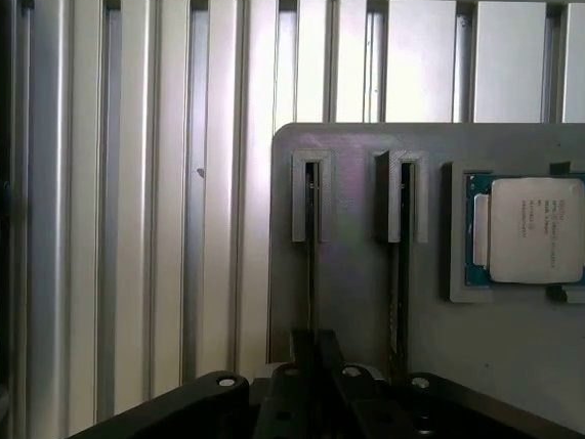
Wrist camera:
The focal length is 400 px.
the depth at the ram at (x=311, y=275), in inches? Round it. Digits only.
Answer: 7
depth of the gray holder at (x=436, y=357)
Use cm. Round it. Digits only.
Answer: 18
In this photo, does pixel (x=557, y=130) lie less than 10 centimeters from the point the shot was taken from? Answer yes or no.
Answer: No.
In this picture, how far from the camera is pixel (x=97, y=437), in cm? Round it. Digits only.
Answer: 8
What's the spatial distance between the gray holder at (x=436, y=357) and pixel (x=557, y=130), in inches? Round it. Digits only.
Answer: 4
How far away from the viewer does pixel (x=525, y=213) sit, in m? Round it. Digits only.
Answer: 0.16
